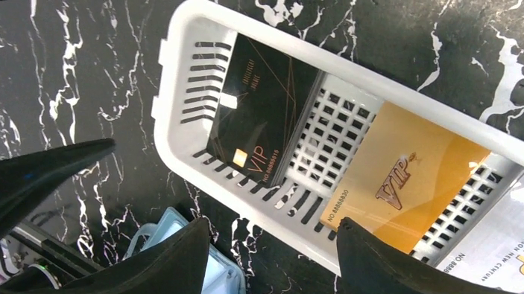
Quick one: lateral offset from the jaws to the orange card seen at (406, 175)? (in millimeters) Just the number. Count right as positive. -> +71
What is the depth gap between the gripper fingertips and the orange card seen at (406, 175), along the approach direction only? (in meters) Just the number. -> 0.03
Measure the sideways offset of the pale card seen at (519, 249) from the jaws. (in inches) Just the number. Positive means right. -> +5
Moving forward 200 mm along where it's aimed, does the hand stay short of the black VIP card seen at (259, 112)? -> No.
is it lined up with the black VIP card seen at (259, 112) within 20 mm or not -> Yes.
